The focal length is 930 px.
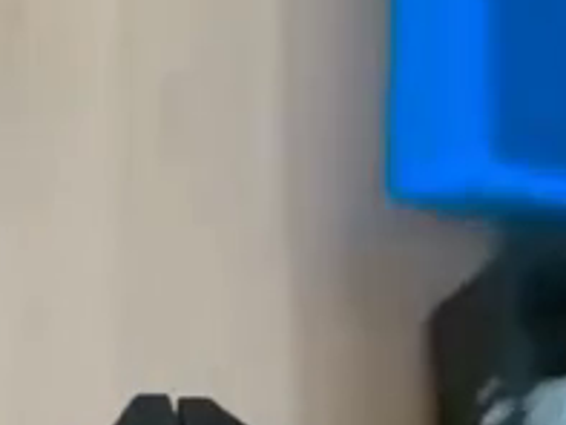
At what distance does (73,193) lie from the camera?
0.761ft

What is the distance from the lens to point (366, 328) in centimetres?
25.7

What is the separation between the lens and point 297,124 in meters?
0.264

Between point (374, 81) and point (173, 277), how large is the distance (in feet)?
0.277

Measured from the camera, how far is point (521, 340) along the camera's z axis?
0.220m

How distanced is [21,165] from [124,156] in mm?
27

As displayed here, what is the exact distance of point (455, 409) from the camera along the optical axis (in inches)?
9.46

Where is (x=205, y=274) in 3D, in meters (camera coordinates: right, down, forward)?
(-0.021, 0.016, 0.241)

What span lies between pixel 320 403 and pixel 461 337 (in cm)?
3.9

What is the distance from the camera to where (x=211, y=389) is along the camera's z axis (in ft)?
0.768

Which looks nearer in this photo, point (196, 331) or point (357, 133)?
point (196, 331)

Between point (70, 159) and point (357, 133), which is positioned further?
point (357, 133)

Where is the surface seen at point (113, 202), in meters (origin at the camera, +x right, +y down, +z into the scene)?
(-0.044, -0.003, 0.236)

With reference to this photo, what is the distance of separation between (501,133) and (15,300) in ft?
0.491

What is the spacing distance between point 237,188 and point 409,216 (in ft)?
0.167

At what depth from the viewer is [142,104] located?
246 mm

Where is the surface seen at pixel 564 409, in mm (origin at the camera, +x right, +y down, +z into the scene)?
(71, 52, 258)

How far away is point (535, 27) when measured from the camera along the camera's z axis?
0.998 ft

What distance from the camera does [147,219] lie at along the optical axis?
9.39 inches
